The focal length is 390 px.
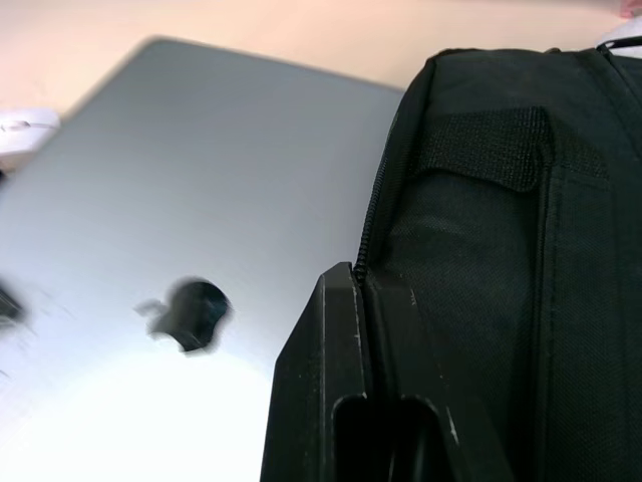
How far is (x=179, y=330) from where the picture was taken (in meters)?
0.13

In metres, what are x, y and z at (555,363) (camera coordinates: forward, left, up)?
(0.091, -0.055, -0.030)

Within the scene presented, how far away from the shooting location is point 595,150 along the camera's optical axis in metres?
0.14

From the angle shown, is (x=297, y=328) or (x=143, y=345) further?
(x=143, y=345)

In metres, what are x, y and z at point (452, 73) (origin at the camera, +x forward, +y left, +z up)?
(0.177, -0.061, 0.074)

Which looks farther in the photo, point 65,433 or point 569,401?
point 65,433

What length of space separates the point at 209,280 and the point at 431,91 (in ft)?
0.39

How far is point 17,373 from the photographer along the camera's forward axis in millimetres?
131

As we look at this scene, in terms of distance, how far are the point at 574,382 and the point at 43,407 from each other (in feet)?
0.50

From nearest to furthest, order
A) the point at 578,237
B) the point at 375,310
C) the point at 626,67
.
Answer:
the point at 375,310 < the point at 578,237 < the point at 626,67

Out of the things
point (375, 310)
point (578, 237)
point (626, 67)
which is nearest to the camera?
point (375, 310)

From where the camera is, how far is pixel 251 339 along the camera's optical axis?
12.9cm

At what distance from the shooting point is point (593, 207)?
12.0cm

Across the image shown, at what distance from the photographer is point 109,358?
0.429ft

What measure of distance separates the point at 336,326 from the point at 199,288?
0.09 metres

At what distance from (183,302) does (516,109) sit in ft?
0.46

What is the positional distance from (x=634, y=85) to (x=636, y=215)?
0.267 ft

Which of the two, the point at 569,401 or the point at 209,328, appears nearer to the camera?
the point at 569,401

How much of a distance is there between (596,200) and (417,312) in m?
0.09

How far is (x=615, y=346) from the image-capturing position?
3.63 inches

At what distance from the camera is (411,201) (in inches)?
5.00

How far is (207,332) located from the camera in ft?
0.43

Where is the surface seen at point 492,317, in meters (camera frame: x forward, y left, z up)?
(0.101, -0.045, -0.021)
